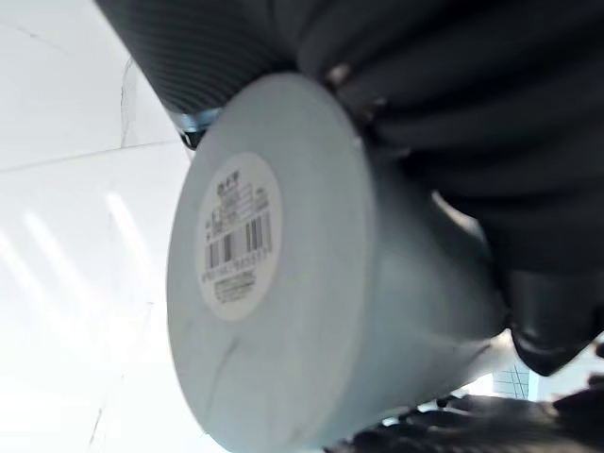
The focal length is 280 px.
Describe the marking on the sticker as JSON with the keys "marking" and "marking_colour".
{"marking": "barcode with printed text", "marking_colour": "black"}

Estimate how far the spot at pixel [265, 104] lies from the spot at pixel [367, 281] in the physical scene. I need it in metres. Round it. Just the number.
0.05

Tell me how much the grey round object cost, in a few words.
Can't tell from the photo.

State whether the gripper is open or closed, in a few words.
Closed around a grey object.

Estimate the true distance between the spot at pixel [8, 183] and the round white label near [234, 234]. I need it in metres. Round it. Just the number.
0.68

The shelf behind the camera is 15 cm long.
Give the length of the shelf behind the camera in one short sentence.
The shelf behind the camera is 15 cm long.

